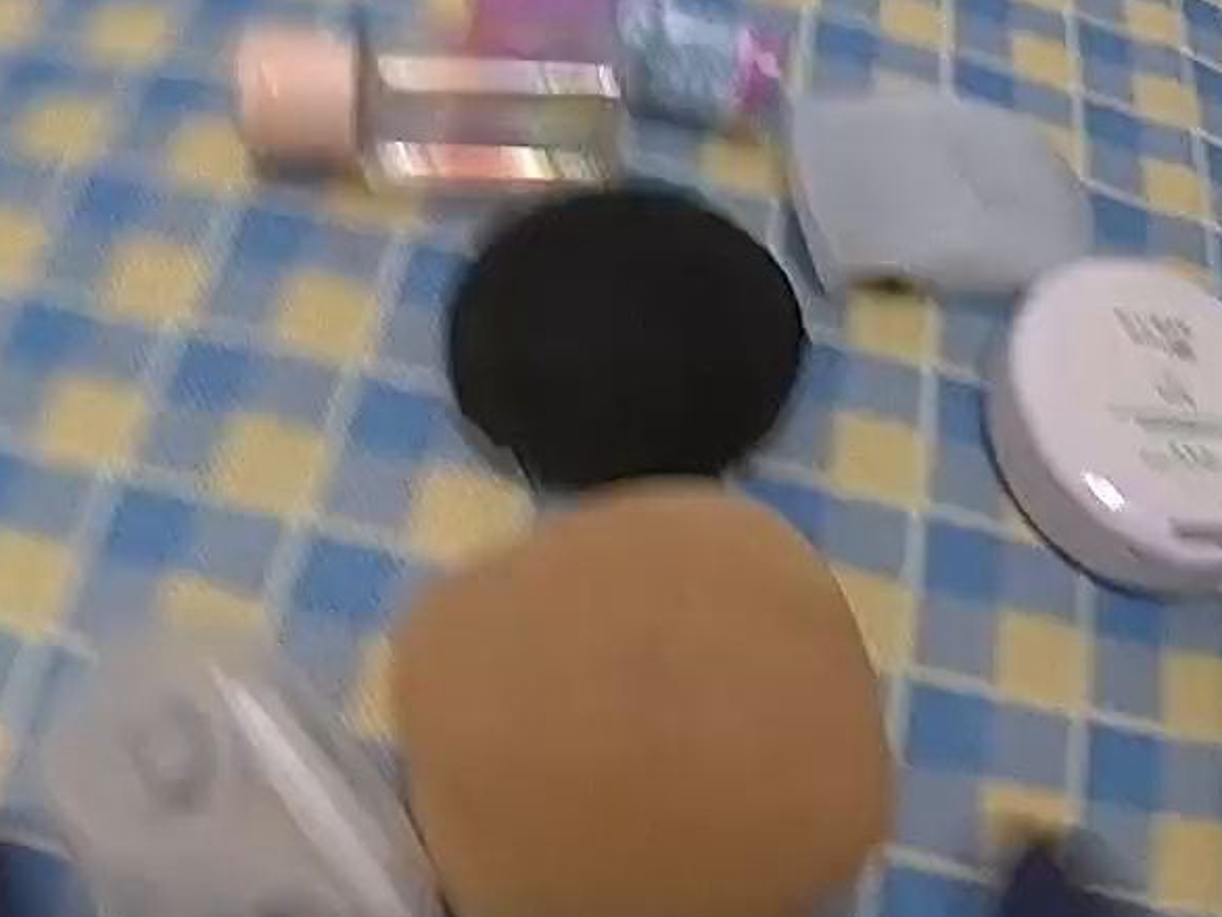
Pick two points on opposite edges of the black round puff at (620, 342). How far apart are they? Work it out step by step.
Physical size: about 5.4 cm
Edge pixels: (449, 387), (796, 297)
Apparent size = sqrt((796 - 449)^2 + (387 - 297)^2) = 358 px
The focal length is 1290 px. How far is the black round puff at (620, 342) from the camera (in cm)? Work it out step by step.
Distance = focal length * physical size / apparent size = 1290 * 5.4 / 358 = 19.5 cm
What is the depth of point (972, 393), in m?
0.193
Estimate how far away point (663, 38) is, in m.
0.210
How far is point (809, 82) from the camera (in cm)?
22.4
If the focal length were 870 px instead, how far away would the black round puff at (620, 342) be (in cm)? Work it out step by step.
Distance = focal length * physical size / apparent size = 870 * 5.4 / 358 = 13.1 cm
